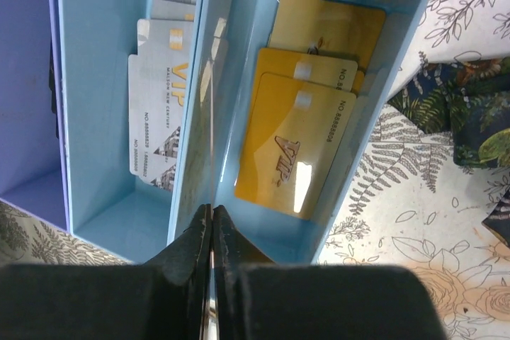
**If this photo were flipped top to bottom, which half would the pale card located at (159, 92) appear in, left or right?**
left

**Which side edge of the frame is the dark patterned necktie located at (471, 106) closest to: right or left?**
right

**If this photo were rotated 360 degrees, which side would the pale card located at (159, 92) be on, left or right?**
left

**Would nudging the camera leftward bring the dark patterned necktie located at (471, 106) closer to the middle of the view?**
no

